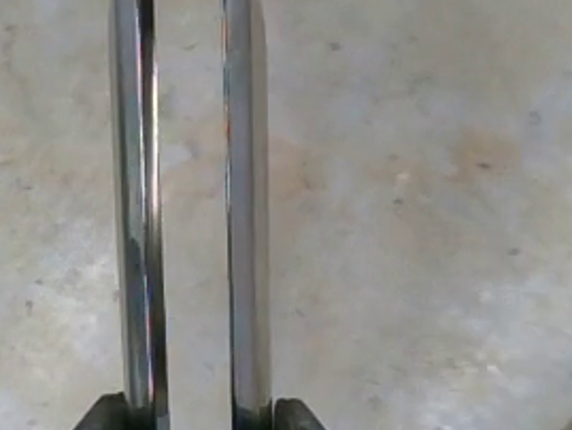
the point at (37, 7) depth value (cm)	21
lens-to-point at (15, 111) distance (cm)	21
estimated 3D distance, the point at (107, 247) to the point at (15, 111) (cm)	4
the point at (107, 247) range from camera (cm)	22
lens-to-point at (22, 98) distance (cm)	21
